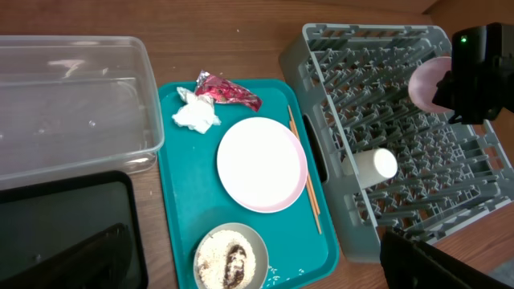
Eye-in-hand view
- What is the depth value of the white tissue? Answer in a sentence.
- The camera's distance to the white tissue comes out to 0.47 m.
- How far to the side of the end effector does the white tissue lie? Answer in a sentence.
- The sideways correction needed to align the end effector with the white tissue is 0.11 m left.
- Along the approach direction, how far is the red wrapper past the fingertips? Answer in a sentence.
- Along where the gripper points, the separation between its tips and the red wrapper is 0.44 m.
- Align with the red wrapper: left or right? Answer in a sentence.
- To bring the tool in line with the red wrapper, nudge it left.
